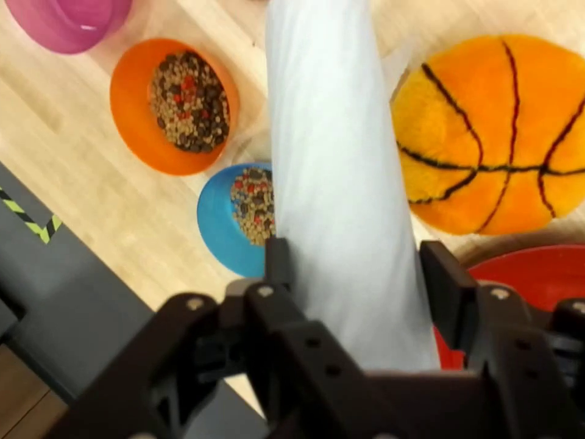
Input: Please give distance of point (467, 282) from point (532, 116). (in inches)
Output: 7.2 inches
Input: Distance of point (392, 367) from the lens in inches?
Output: 5.3 inches
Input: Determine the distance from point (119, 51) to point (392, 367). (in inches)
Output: 16.4 inches
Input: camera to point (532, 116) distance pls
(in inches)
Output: 10.7 inches
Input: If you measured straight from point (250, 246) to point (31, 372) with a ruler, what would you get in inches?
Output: 117.0 inches
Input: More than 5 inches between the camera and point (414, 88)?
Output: yes
